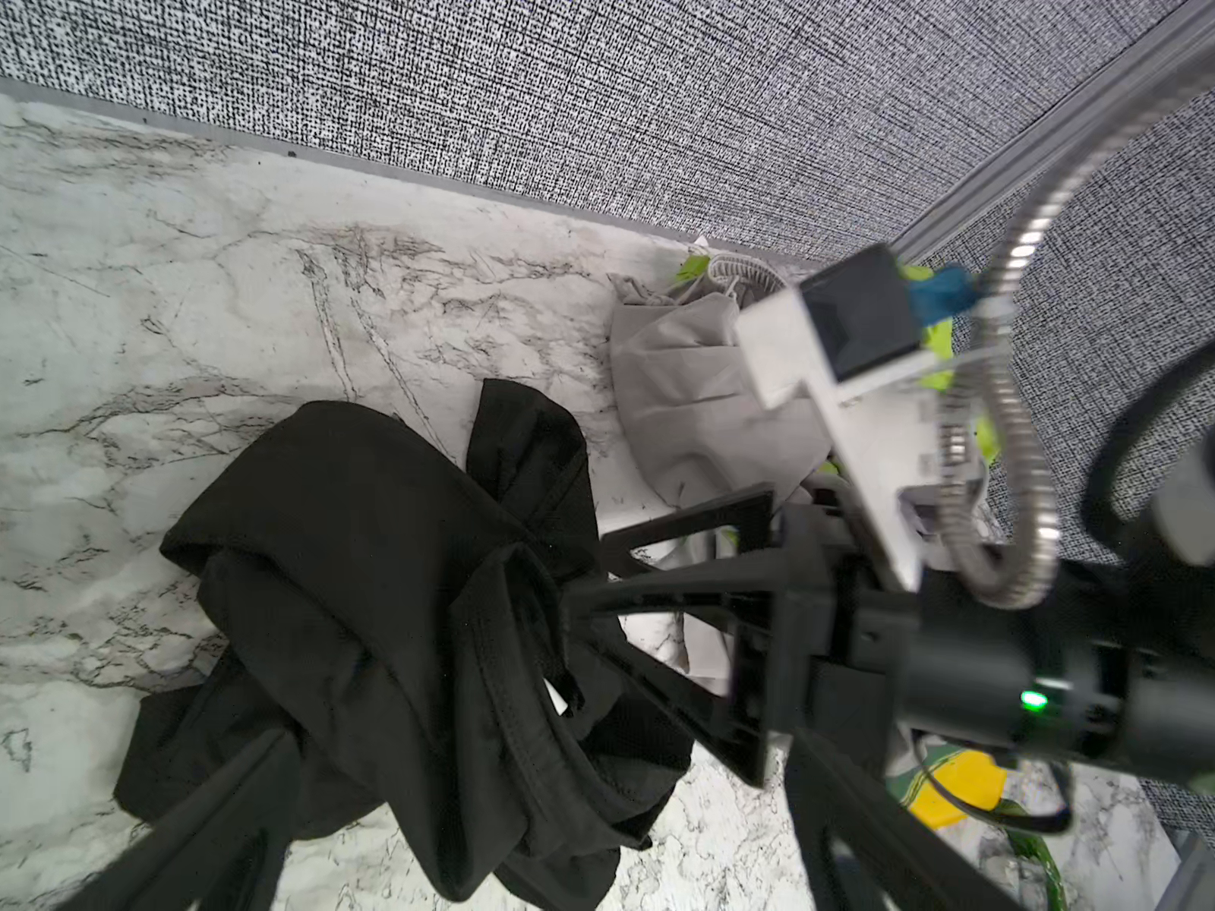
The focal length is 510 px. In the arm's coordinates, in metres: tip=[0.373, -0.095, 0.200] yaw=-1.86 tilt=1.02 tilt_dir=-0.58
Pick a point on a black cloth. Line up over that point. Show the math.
Black cloth: at (381, 567)
Going straight down, the gripper lands at: (399, 760)
Error right in the image ≈ -0.016 m
Error up in the image ≈ 0.067 m
Image right, in the arm's axes = (cos(yaw), sin(yaw)) = (cos(-1.86), sin(-1.86)) = (-0.285, -0.958)
Image up, in the arm's axes = (-sin(yaw), cos(yaw)) = (0.958, -0.285)
Move = error right × image right + error up × image up = -0.016 × (-0.285, -0.958) + 0.067 × (0.958, -0.285) = (0.069, -0.004) m
Target = tip + move = (0.373, -0.095) + (0.069, -0.004) = (0.442, -0.099) m
Distance to move = √(0.069² + (-0.004)²) = 0.069 m
Lined up before the move (within 0.02 m)? 0.069 ≥ 0.02, so no
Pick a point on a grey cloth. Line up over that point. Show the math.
Grey cloth: at (705, 441)
Going straight down, the gripper lands at: (399, 760)
Error right in the image ≈ 0.192 m
Error up in the image ≈ 0.181 m
Image right, in the arm's axes = (cos(yaw), sin(yaw)) = (cos(-1.86), sin(-1.86)) = (-0.285, -0.958)
Image up, in the arm's axes = (-sin(yaw), cos(yaw)) = (0.958, -0.285)
Move = error right × image right + error up × image up = 0.192 × (-0.285, -0.958) + 0.181 × (0.958, -0.285) = (0.119, -0.236) m
Target = tip + move = (0.373, -0.095) + (0.119, -0.236) = (0.492, -0.331) m
Distance to move = √(0.119² + (-0.236)²) = 0.264 m
Lined up before the move (within 0.02 m)? 0.264 ≥ 0.02, so no
